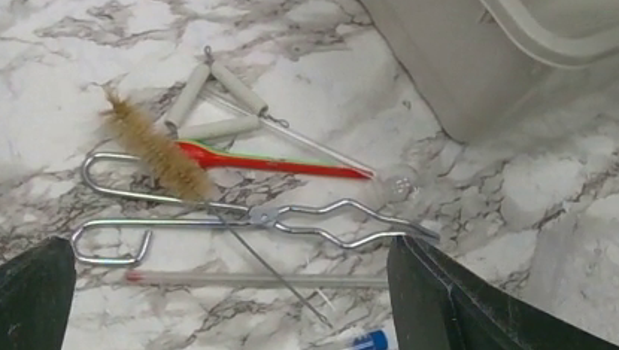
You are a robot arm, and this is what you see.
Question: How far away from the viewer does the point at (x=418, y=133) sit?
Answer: About 47.3 centimetres

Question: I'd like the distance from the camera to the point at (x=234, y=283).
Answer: About 39.9 centimetres

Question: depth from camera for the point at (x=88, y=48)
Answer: About 45.2 centimetres

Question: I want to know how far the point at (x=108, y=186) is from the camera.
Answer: About 40.9 centimetres

